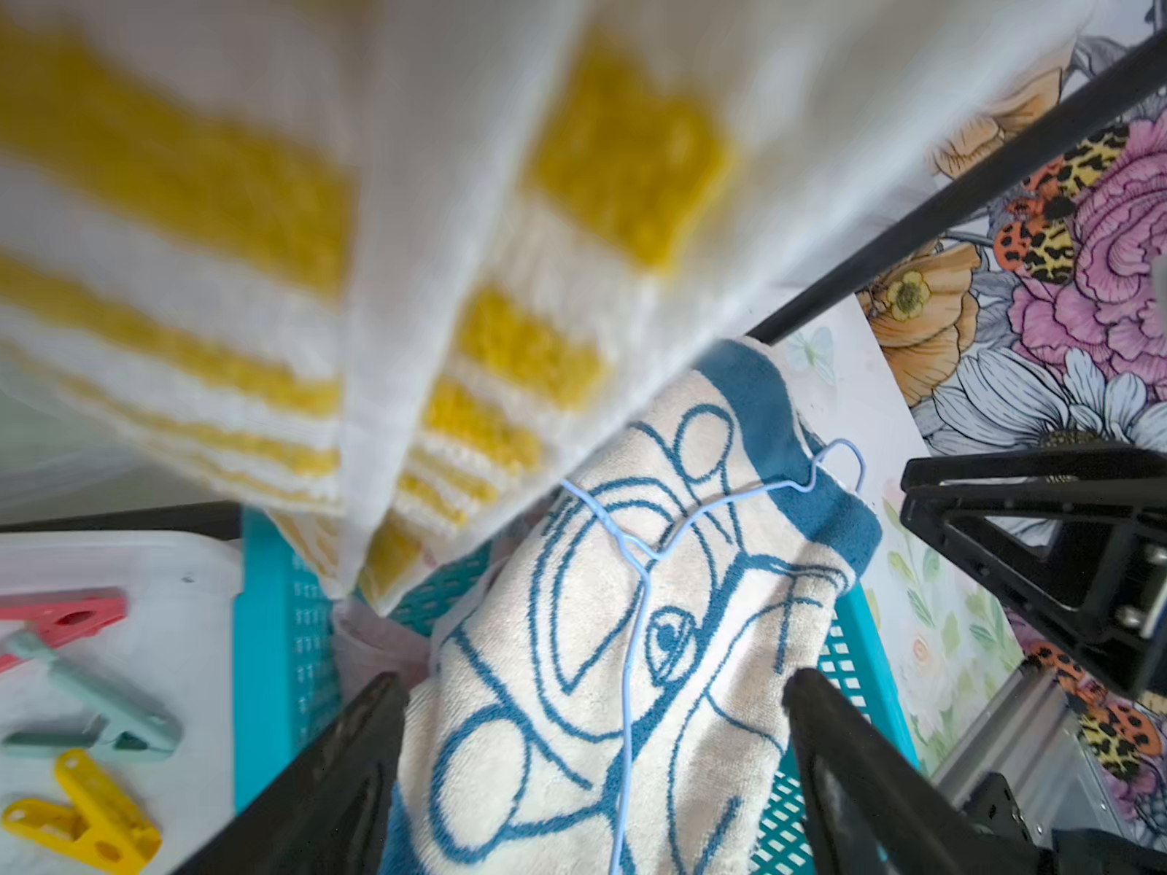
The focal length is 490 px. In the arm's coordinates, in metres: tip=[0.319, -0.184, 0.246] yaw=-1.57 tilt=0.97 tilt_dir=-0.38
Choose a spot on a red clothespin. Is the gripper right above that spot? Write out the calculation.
Red clothespin: at (71, 615)
Going straight down, the gripper lands at: (453, 674)
Error right in the image ≈ -0.154 m
Error up in the image ≈ 0.023 m
Image right, in the arm's axes = (cos(yaw), sin(yaw)) = (cos(-1.57), sin(-1.57)) = (0.001, -1.000)
Image up, in the arm's axes = (-sin(yaw), cos(yaw)) = (1.000, 0.001)
Move = error right × image right + error up × image up = -0.154 × (0.001, -1.000) + 0.023 × (1.000, 0.001) = (0.023, 0.154) m
Goal = tip + move = (0.319, -0.184) + (0.023, 0.154) = (0.342, -0.030) m
Length of the move = √(0.023² + 0.154²) = 0.156 m
Lined up (within 0.02 m)? 0.156 ≥ 0.02, so no
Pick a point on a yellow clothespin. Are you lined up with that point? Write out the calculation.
Yellow clothespin: at (101, 833)
Going straight down, the gripper lands at: (453, 674)
Error right in the image ≈ -0.116 m
Error up in the image ≈ -0.056 m
Image right, in the arm's axes = (cos(yaw), sin(yaw)) = (cos(-1.57), sin(-1.57)) = (0.001, -1.000)
Image up, in the arm's axes = (-sin(yaw), cos(yaw)) = (1.000, 0.001)
Move = error right × image right + error up × image up = -0.116 × (0.001, -1.000) + (-0.056) × (1.000, 0.001) = (-0.056, 0.116) m
Goal = tip + move = (0.319, -0.184) + (-0.056, 0.116) = (0.263, -0.068) m
Length of the move = √((-0.056)² + 0.116²) = 0.129 m
Lined up (within 0.02 m)? 0.129 ≥ 0.02, so no
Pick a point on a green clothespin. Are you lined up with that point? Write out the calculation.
Green clothespin: at (139, 736)
Going straight down, the gripper lands at: (453, 674)
Error right in the image ≈ -0.114 m
Error up in the image ≈ -0.024 m
Image right, in the arm's axes = (cos(yaw), sin(yaw)) = (cos(-1.57), sin(-1.57)) = (0.001, -1.000)
Image up, in the arm's axes = (-sin(yaw), cos(yaw)) = (1.000, 0.001)
Move = error right × image right + error up × image up = -0.114 × (0.001, -1.000) + (-0.024) × (1.000, 0.001) = (-0.024, 0.114) m
Goal = tip + move = (0.319, -0.184) + (-0.024, 0.114) = (0.295, -0.070) m
Length of the move = √((-0.024)² + 0.114²) = 0.116 m
Lined up (within 0.02 m)? 0.116 ≥ 0.02, so no
